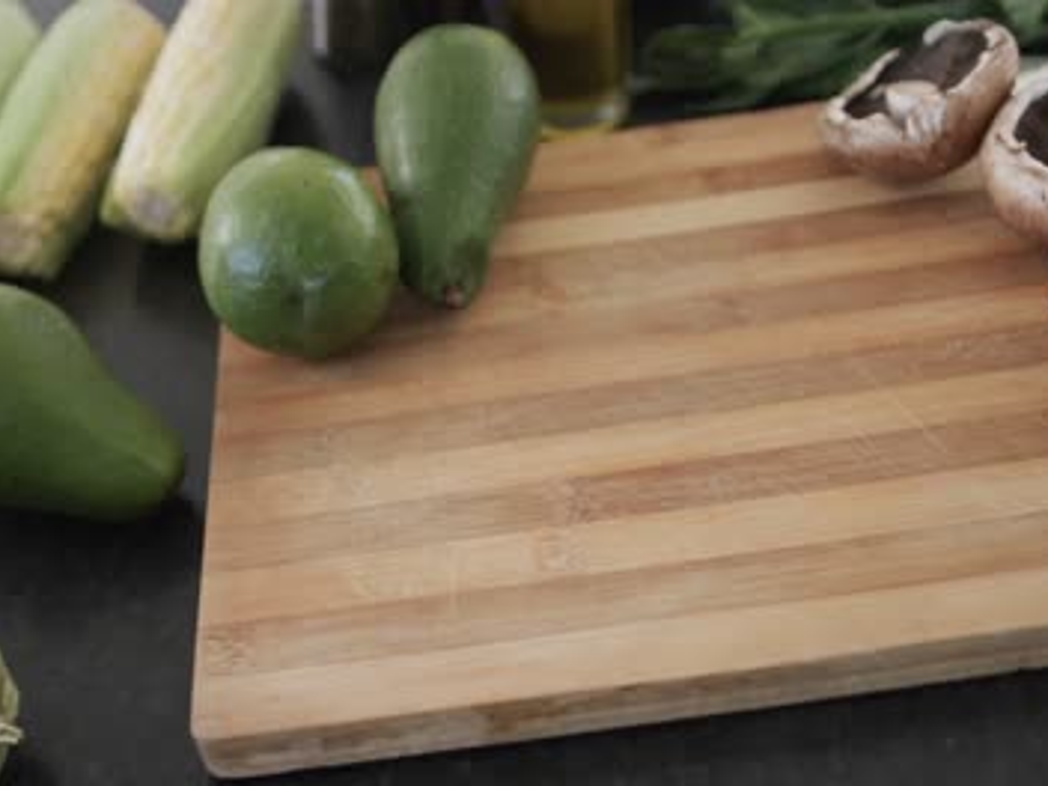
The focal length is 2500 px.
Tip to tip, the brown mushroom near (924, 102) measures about 8 centimeters.
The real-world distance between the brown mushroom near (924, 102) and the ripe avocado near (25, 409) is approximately 35 centimeters.
